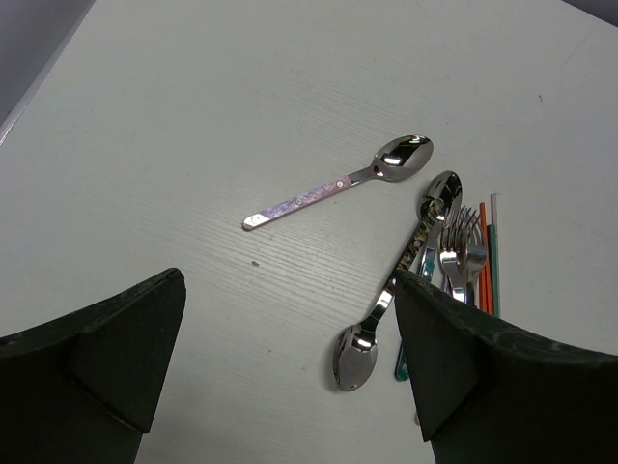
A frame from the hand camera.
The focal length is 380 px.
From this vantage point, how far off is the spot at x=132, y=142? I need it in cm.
35.8cm.

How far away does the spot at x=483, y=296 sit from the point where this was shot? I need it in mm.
383mm.

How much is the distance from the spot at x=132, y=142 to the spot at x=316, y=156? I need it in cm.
17.8cm.

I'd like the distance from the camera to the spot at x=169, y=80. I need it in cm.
37.9cm.

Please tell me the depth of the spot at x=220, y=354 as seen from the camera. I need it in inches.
13.0in.

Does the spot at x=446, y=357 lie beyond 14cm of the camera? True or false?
False.

